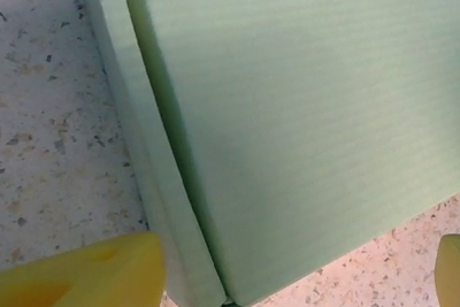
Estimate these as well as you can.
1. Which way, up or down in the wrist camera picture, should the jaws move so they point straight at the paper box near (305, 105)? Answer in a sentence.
It's up.
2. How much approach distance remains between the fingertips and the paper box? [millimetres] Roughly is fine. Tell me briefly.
47 millimetres in the pointing direction.
